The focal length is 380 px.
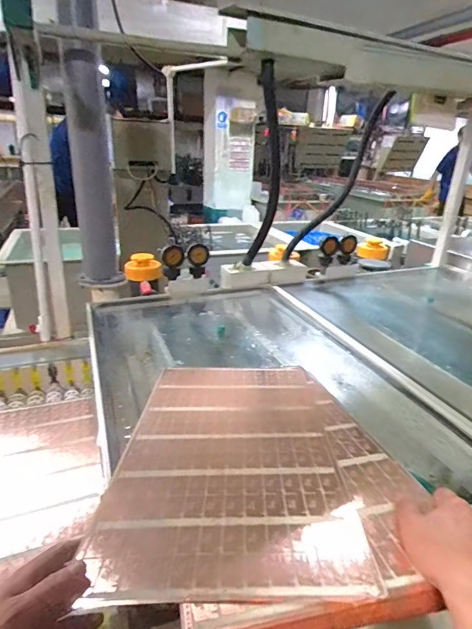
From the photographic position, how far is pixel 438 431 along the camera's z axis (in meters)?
0.701

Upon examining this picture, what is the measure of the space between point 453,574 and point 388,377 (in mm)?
572

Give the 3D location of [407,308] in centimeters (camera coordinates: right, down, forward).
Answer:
(54.8, -2.0, 121.1)

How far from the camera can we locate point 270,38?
40.53 inches

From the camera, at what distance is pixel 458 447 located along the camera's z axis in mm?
657

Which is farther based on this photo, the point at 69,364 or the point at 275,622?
the point at 69,364

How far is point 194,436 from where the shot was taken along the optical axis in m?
0.594

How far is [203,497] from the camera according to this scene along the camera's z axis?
0.460m

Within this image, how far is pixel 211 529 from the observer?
1.368 feet

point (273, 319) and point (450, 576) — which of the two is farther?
point (273, 319)

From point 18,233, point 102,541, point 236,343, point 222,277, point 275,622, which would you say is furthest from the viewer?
point 18,233

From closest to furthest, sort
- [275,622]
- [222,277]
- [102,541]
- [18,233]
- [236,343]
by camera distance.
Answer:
[275,622]
[102,541]
[236,343]
[222,277]
[18,233]

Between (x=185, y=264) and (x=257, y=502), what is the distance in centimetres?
97.1

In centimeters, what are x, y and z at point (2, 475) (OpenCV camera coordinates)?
(-48.9, 33.7, 79.3)

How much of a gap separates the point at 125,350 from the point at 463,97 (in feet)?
5.544

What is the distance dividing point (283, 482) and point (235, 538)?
106 mm

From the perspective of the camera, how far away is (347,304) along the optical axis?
1285mm

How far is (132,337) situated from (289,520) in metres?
0.813

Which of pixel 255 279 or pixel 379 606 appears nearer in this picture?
pixel 379 606

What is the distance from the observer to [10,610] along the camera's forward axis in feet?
1.066

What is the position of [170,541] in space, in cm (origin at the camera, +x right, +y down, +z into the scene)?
(-7.0, 24.2, 40.4)

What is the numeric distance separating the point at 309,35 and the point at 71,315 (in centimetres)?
111.3

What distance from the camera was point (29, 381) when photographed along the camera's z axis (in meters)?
1.054
